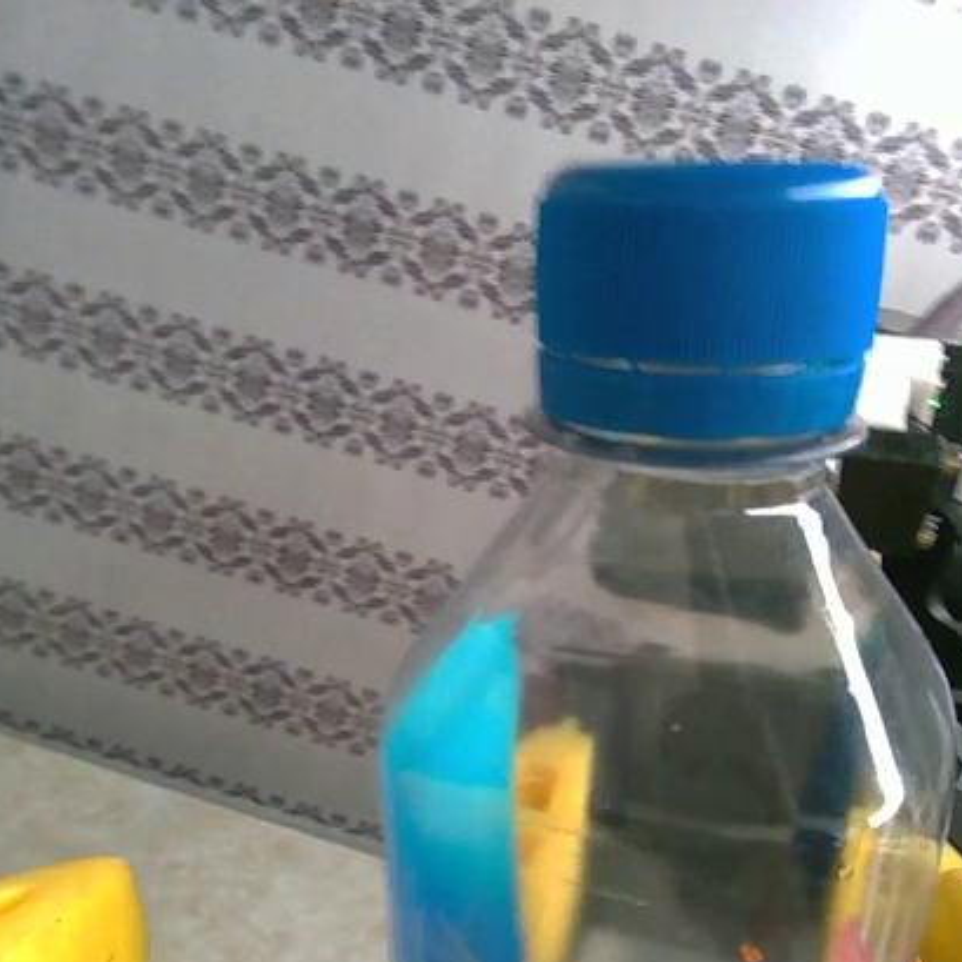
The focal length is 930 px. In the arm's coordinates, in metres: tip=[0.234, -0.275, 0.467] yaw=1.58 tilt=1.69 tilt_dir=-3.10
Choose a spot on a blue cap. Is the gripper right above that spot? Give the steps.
Blue cap: pixel (711, 302)
Spot straight below the gripper: (535, 909)
Gap right in the image ≈ -0.003 m
Gap up in the image ≈ -0.006 m (measured parallel to the ground, though from here the point appears above the landing spot)
Image right, in the arm's axes = (cos(yaw), sin(yaw)) = (cos(1.58), sin(1.58)) = (-0.009, 1.000)
Image up, in the arm's axes = (-sin(yaw), cos(yaw)) = (-1.000, -0.009)
Move = gap right · image right + gap up · image up = -0.003 · (-0.009, 1.000) + (-0.006) · (-1.000, -0.009) = (0.006, -0.003) m
Goal = tip + move = (0.234, -0.275) + (0.006, -0.003) = (0.240, -0.278) m
Length of the move = √(0.006² + (-0.003)²) = 0.007 m
Lined up (within 0.02 m)? 0.007 < 0.02, so yes
